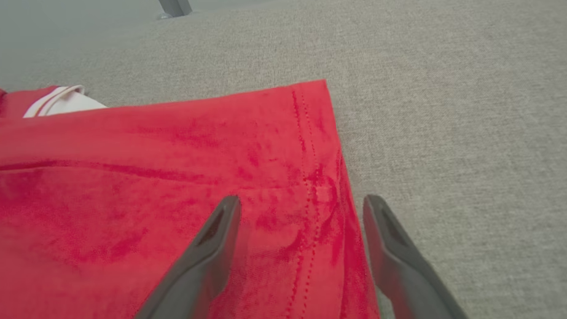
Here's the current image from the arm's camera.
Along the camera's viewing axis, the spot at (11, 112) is 19.1 cm out.
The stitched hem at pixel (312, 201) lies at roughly 12.0 cm from the camera.
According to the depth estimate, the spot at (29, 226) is 13.1 cm from the camera.
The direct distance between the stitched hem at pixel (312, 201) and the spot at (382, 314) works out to 4.7 cm.
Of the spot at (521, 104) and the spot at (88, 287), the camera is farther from the spot at (521, 104).
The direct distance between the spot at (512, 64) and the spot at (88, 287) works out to 22.8 cm.
